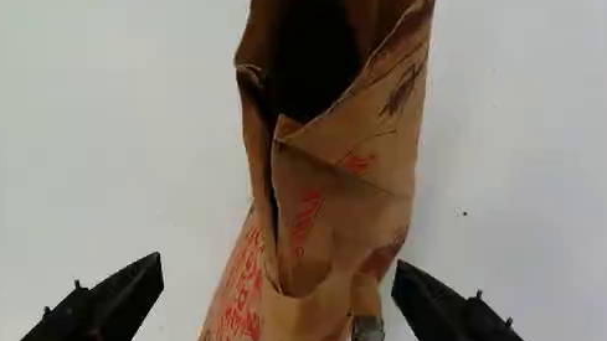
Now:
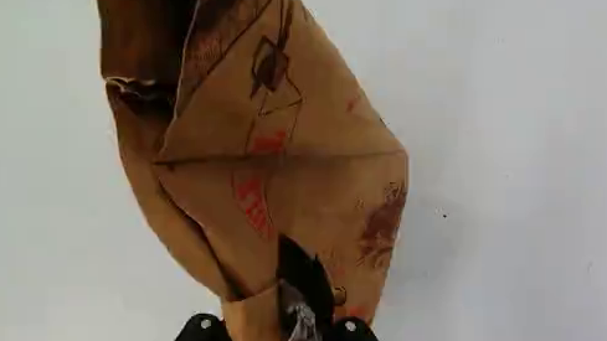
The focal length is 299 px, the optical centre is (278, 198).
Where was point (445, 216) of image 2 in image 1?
[465, 213]
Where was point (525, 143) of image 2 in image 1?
[565, 121]
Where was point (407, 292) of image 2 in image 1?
hidden
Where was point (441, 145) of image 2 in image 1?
[458, 125]
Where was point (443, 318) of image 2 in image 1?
hidden
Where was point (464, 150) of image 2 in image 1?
[488, 131]
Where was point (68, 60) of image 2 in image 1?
[12, 29]
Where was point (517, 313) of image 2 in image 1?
[550, 332]
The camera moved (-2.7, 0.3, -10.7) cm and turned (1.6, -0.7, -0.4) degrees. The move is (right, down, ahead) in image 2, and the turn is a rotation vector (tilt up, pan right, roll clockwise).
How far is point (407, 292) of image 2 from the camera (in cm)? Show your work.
Match in image 1: hidden, so can't triangulate
Depth by eye ≈ 53.2 cm
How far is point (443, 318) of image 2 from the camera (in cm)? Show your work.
Match in image 1: hidden, so can't triangulate
Depth by eye ≈ 51.4 cm
